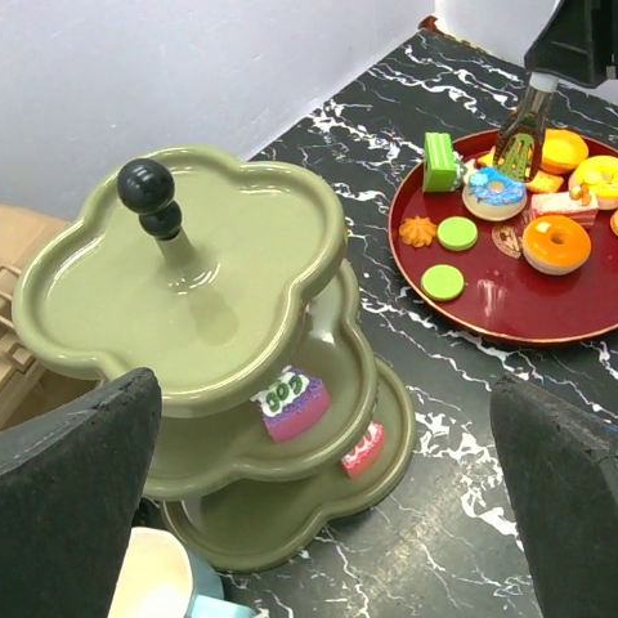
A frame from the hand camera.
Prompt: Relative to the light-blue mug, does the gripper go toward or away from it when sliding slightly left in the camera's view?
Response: Toward

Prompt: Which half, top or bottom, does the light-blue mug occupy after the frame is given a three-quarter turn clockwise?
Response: Bottom

